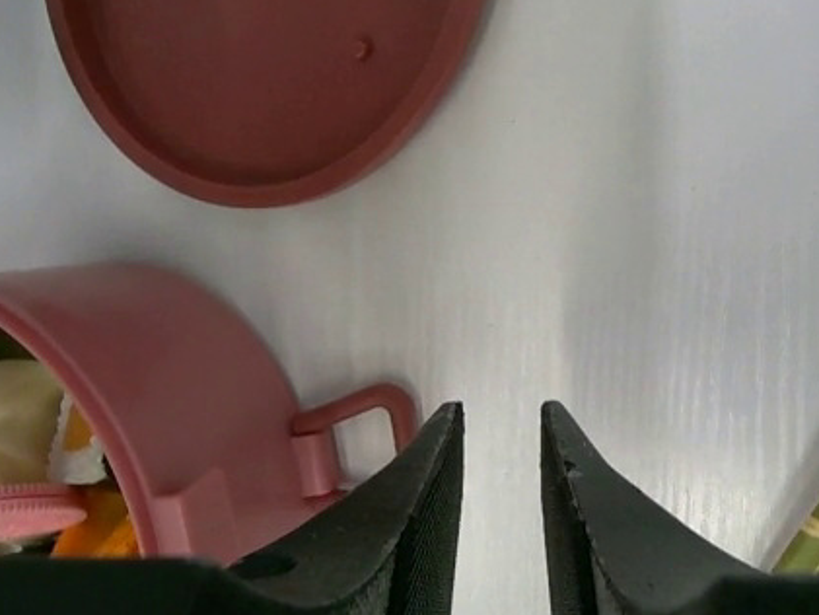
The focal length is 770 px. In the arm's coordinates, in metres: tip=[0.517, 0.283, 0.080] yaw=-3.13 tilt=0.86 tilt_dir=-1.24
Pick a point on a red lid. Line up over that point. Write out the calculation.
Red lid: at (259, 30)
Spot straight below the gripper: (573, 372)
Gap right in the picture ≈ -0.092 m
Gap up in the picture ≈ 0.095 m
Picture right, in the arm's axes = (cos(yaw), sin(yaw)) = (cos(-3.13), sin(-3.13)) = (-1.000, -0.012)
Picture up, in the arm's axes = (-sin(yaw), cos(yaw)) = (0.012, -1.000)
Move = gap right × picture right + gap up × picture up = -0.092 × (-1.000, -0.012) + 0.095 × (0.012, -1.000) = (0.093, -0.094) m
New position = tip + move = (0.517, 0.283) + (0.093, -0.094) = (0.610, 0.189) m
Distance to move = √(0.093² + (-0.094)²) = 0.132 m
Lined up to begin with (within 0.02 m)? 0.132 ≥ 0.02, so no
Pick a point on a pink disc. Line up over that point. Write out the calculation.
Pink disc: at (4, 512)
Spot straight below the gripper: (573, 372)
Gap right in the picture ≈ -0.135 m
Gap up in the picture ≈ -0.036 m
Picture right, in the arm's axes = (cos(yaw), sin(yaw)) = (cos(-3.13), sin(-3.13)) = (-1.000, -0.012)
Picture up, in the arm's axes = (-sin(yaw), cos(yaw)) = (0.012, -1.000)
Move = gap right × picture right + gap up × picture up = -0.135 × (-1.000, -0.012) + (-0.036) × (0.012, -1.000) = (0.135, 0.038) m
New position = tip + move = (0.517, 0.283) + (0.135, 0.038) = (0.652, 0.321) m
Distance to move = √(0.135² + 0.038²) = 0.140 m
Lined up to begin with (within 0.02 m)? 0.140 ≥ 0.02, so no
